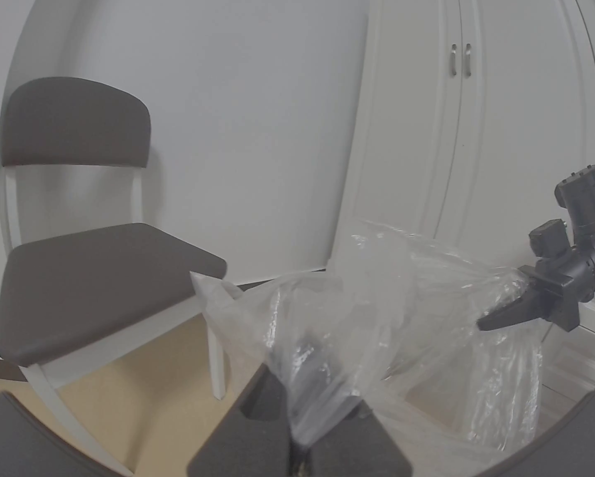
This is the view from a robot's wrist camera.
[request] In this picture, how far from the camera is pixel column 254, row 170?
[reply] 82.9 cm
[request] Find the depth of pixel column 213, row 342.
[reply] 45.2 cm
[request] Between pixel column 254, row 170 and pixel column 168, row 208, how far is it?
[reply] 35.9 cm
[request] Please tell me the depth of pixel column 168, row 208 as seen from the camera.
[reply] 68.5 cm
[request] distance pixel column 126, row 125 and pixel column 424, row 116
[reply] 85.8 cm
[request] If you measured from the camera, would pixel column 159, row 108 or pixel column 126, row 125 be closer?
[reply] pixel column 126, row 125
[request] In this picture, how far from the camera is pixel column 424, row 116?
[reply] 54.7 cm
